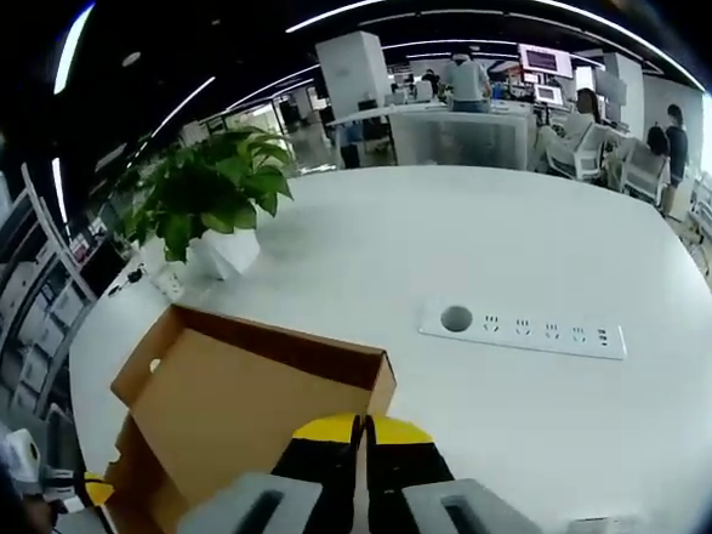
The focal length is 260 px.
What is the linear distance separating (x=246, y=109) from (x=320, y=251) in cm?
630.3

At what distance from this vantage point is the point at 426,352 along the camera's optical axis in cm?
27.5

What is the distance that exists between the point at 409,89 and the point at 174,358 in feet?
17.621

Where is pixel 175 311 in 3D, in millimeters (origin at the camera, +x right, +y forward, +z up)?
(-226, 259, -48)

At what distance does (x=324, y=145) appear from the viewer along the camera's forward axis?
4807 millimetres

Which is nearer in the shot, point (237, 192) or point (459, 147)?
point (237, 192)

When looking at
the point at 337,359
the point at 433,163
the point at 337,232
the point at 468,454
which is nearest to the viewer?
the point at 337,359

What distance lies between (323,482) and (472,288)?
0.328m

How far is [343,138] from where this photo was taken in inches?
144.83

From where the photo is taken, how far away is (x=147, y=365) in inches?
8.61

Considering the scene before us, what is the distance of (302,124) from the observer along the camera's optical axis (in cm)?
510.0

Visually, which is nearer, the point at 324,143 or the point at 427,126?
the point at 427,126

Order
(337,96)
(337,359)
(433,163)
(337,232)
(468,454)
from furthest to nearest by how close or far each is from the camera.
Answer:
(337,96), (433,163), (337,232), (468,454), (337,359)

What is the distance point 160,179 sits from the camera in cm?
30.7

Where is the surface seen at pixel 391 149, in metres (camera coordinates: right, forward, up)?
(0.566, 3.933, 1.964)

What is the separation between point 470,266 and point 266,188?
1.177 feet

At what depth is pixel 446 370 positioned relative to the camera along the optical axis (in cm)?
25.0

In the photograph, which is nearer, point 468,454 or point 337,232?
point 468,454

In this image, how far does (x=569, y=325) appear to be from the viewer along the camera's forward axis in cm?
23.7

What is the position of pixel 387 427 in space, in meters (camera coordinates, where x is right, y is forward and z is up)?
(0.013, 0.089, -0.065)

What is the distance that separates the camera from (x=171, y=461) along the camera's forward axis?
0.422 ft

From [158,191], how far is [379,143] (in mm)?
4216

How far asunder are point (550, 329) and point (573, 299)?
0.251ft
